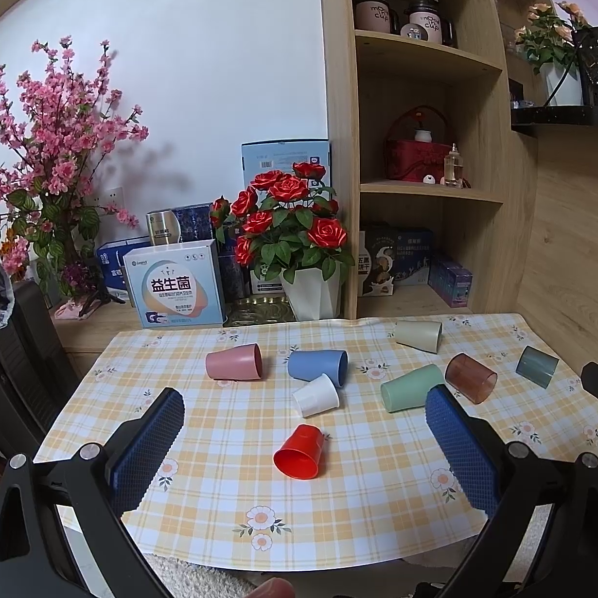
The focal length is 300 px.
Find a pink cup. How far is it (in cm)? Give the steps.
Location: (236, 364)
Edges: (232, 347), (234, 380)
Size in pixels = sqrt((234 - 232)^2 + (380 - 347)^2) = 33 px
True size: about 6.4 cm
Distance = focal length * true size / size in pixels = 300 * 6.4 / 33 = 58.2 cm
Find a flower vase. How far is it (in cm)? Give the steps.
Location: (314, 298)
Edges: (287, 296), (339, 291)
Size in pixels = sqrt((339 - 287)^2 + (296 - 291)^2) = 52 px
True size: about 13.3 cm
Distance = focal length * true size / size in pixels = 300 * 13.3 / 52 = 76.7 cm
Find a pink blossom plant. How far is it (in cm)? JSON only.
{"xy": [74, 127], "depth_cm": 59.0}
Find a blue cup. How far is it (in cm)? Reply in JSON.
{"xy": [306, 364], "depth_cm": 55.0}
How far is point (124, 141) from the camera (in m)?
0.834
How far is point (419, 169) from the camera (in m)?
0.771
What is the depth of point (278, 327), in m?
0.766
